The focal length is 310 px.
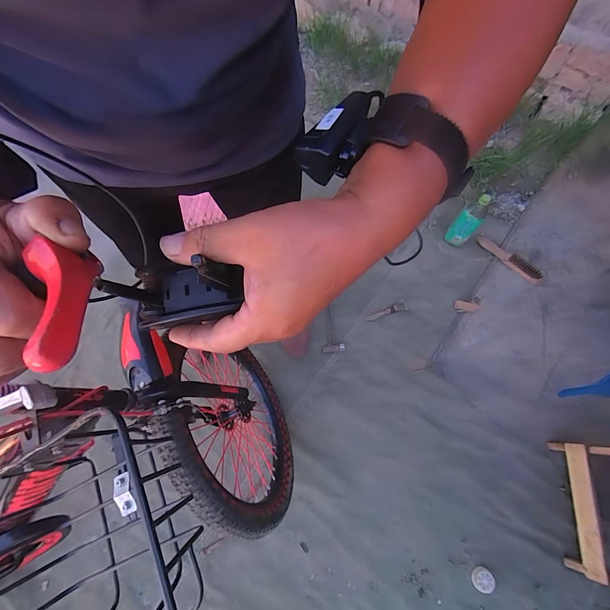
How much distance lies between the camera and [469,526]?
2.677ft

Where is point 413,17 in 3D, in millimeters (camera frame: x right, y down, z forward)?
(481, -1280, 1401)

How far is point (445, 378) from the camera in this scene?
3.253 feet

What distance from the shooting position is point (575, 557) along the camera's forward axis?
0.754 m

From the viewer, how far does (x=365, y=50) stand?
156.0cm

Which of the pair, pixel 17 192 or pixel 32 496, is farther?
pixel 32 496

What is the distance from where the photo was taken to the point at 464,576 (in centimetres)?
77.9

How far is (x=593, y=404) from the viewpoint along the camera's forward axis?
32.05 inches

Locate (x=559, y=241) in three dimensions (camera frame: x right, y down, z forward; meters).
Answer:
(0.944, -0.234, 1.169)

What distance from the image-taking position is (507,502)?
2.726 ft

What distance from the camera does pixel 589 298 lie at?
1.009 meters

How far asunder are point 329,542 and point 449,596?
0.304 meters

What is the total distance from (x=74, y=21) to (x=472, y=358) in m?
1.113

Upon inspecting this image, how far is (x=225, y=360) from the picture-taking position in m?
0.849

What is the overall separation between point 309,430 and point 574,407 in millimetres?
734

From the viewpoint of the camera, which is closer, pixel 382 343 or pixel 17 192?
pixel 17 192

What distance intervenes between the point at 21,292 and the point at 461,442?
1.027m

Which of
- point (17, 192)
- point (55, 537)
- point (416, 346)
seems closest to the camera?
point (17, 192)

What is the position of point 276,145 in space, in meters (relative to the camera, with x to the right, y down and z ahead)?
(-0.042, -0.231, 0.457)

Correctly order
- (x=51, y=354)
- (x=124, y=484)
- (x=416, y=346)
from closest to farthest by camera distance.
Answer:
(x=51, y=354) → (x=124, y=484) → (x=416, y=346)

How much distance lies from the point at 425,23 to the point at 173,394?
0.575 metres

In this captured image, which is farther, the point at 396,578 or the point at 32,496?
the point at 396,578

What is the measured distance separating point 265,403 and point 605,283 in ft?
3.812
